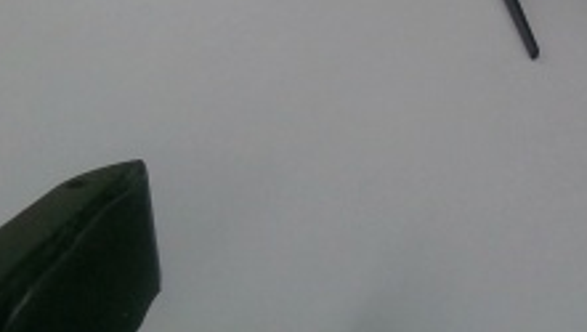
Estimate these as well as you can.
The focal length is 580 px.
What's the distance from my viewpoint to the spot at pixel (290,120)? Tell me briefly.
It's 243 mm away.
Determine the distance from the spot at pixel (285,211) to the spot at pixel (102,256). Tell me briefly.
It comes to 129 mm.
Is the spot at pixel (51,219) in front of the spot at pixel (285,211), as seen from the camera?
yes
